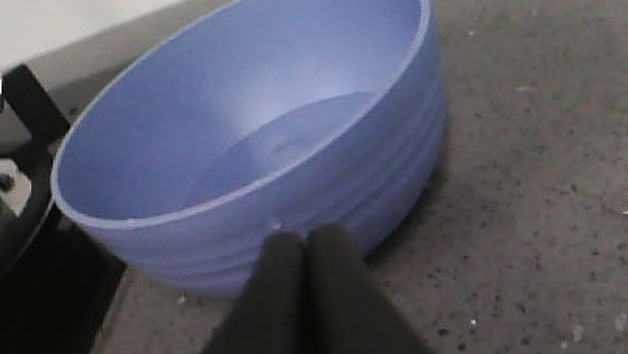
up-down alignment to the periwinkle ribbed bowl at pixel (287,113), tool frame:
down 3 inches
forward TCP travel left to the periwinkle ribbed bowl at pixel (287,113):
9 inches
